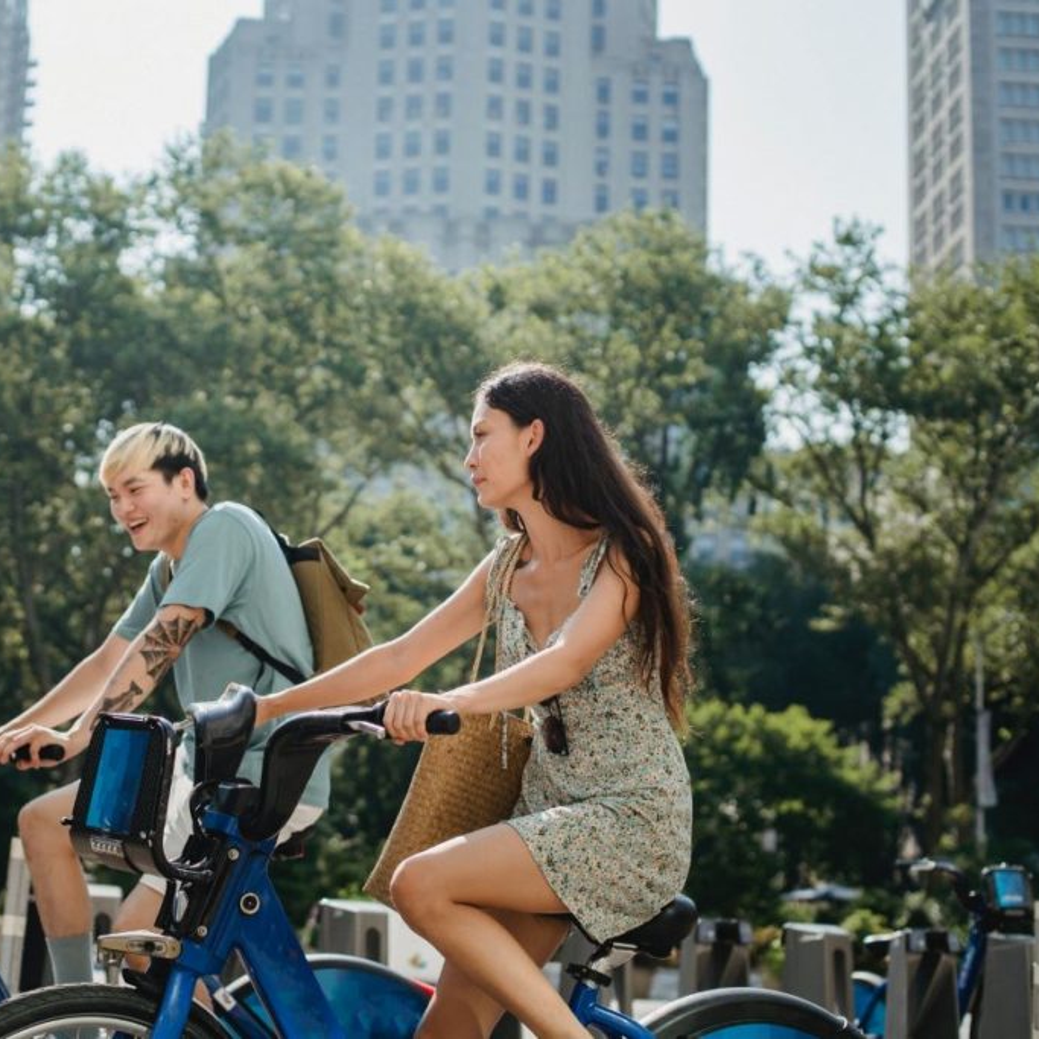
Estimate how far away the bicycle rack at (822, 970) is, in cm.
708.2
